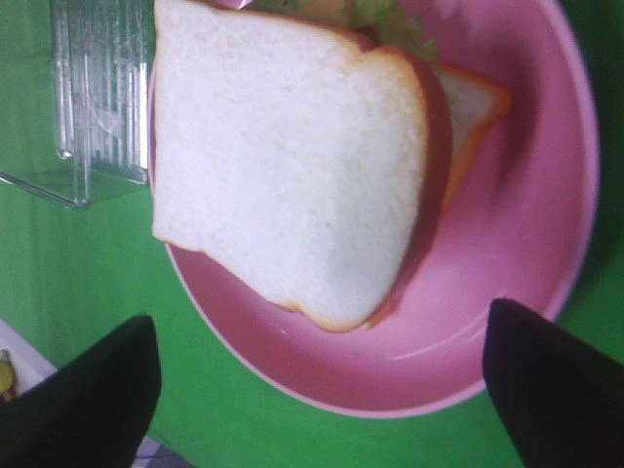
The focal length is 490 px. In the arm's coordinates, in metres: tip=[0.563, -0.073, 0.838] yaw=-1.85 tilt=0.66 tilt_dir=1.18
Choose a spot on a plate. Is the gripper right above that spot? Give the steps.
Plate: pixel (514, 234)
Where the gripper would land: (470, 261)
Offset right in the picture ~ 0.016 m
Offset up in the picture ~ 0.015 m
Picture right, in the arm's axes = (cos(yaw), sin(yaw)) = (cos(-1.85), sin(-1.85)) = (-0.276, -0.961)
Picture up, in the arm's axes = (-sin(yaw), cos(yaw)) = (0.961, -0.276)
Move = offset right * picture right + offset up * picture up = 0.016 * (-0.276, -0.961) + 0.015 * (0.961, -0.276) = (0.010, -0.020) m
Target = tip + move = (0.563, -0.073) + (0.010, -0.020) = (0.573, -0.093) m
Distance to move = sqrt(0.010**2 + (-0.020)**2) = 0.022 m
Lined up (within 0.02 m)? 0.022 >= 0.02, so no
